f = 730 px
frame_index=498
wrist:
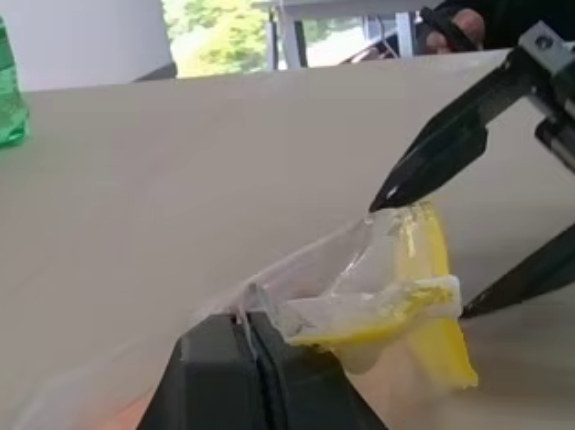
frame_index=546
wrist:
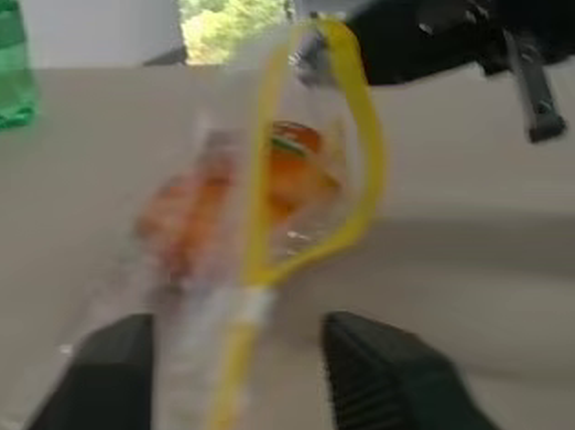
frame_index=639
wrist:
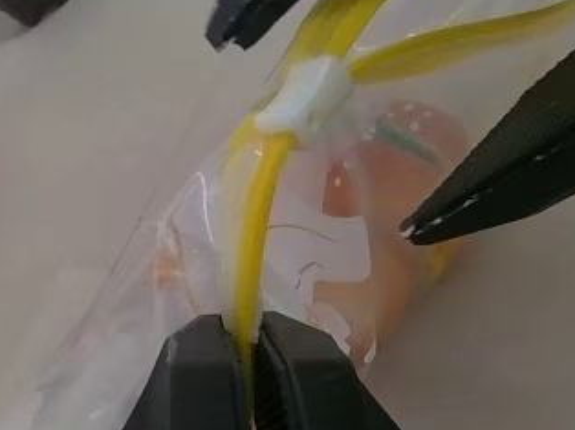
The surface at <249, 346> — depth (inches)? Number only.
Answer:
3.4
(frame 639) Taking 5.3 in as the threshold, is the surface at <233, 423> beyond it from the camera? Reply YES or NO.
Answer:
NO
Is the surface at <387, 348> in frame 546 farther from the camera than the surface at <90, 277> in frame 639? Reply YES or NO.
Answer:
NO
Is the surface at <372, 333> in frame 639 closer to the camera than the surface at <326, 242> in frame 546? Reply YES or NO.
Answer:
YES
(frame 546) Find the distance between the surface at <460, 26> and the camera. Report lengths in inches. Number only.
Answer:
11.3
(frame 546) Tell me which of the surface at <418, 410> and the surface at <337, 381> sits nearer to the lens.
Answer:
surface at <418, 410>
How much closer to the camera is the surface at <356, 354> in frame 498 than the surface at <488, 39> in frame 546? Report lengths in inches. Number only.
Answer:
8.0
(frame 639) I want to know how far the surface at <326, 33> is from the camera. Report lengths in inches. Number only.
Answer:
4.3
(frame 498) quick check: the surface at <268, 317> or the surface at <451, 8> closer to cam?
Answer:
surface at <268, 317>
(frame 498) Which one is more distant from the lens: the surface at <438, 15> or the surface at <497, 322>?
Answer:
surface at <438, 15>
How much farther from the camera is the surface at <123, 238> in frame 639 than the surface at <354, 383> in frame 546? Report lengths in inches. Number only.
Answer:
8.1
